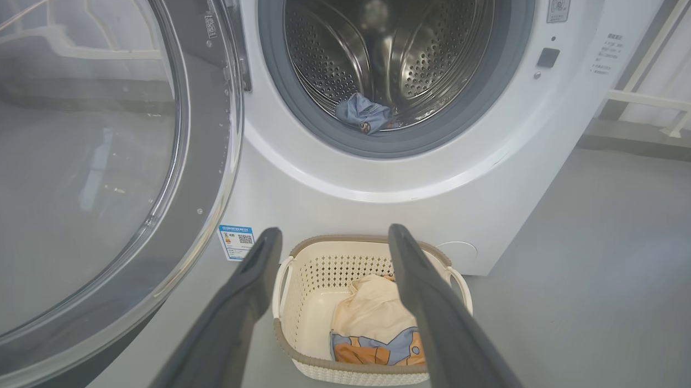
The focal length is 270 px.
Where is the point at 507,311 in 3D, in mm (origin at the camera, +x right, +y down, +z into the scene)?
(326, 238, 556)

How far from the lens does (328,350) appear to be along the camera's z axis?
47.4cm

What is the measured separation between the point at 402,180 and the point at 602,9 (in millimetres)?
314

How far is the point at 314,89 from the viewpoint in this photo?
1.405 feet

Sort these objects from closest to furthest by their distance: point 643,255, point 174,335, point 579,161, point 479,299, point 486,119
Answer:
point 486,119 → point 174,335 → point 479,299 → point 643,255 → point 579,161

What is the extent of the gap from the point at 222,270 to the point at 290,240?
183mm

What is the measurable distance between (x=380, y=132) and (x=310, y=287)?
0.324 m

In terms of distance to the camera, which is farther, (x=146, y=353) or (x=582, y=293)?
(x=582, y=293)

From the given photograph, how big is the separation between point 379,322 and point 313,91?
400 mm

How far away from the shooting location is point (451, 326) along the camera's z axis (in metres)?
0.067

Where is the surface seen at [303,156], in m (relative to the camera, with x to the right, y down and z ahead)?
(-0.067, -0.058, 0.426)

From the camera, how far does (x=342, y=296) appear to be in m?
0.555

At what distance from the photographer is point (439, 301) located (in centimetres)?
7.3

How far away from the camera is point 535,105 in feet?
1.207

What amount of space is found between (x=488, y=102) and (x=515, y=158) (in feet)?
0.318

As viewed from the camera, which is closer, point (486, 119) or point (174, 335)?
point (486, 119)

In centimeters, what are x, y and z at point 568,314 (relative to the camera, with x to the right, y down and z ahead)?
(45.8, 24.8, 56.0)

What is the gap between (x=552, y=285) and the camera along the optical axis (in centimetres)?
61.4

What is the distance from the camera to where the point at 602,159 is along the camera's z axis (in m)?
1.118

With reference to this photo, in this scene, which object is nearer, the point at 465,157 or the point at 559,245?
the point at 465,157

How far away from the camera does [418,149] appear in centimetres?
41.9

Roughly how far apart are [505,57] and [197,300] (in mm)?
647

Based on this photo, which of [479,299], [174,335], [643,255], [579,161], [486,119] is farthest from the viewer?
[579,161]
